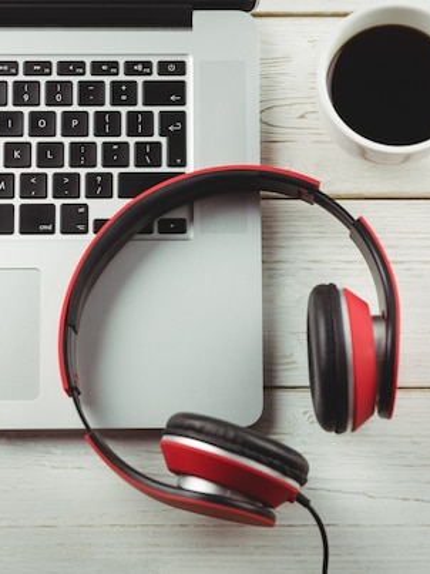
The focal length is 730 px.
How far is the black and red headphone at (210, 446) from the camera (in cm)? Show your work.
Edge pixels: (302, 174), (167, 505)
True span across the view ~ 22.8 cm
Span in pixels = sqrt((302 - 167)**2 + (505 - 174)**2) = 357 px
Depth = focal length * true span / span in pixels = 730 * 22.8 / 357 = 46.6 cm
